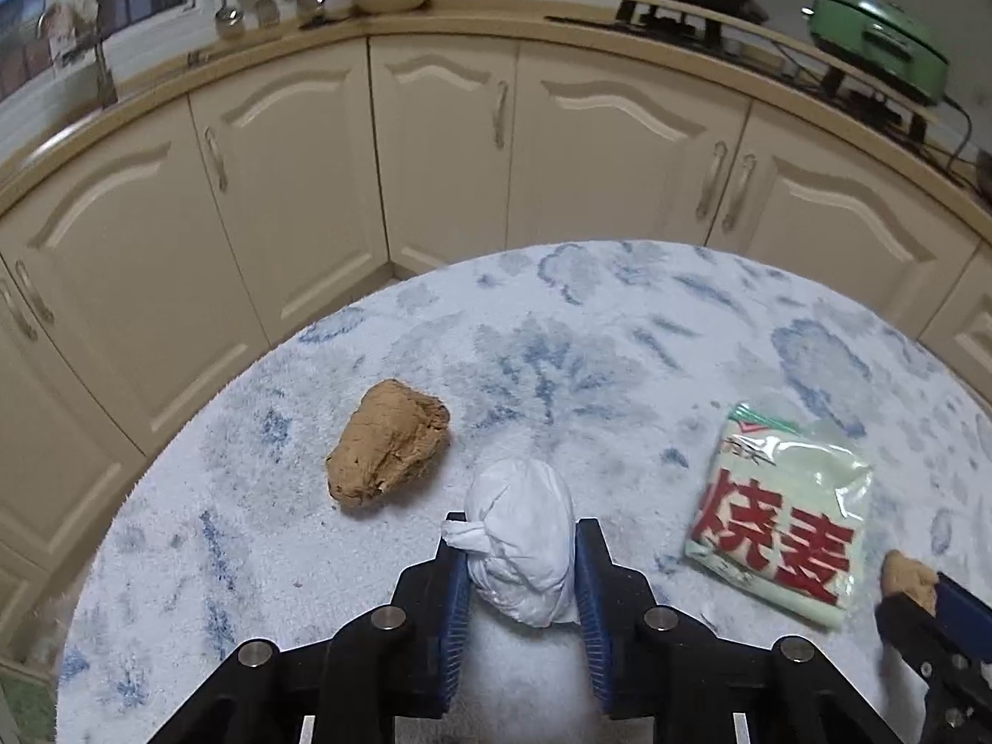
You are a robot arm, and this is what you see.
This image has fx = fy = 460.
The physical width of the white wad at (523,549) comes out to 3.0 centimeters.
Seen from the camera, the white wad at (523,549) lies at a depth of 10.5 centimeters.
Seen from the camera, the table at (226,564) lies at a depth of 12.4 centimeters.
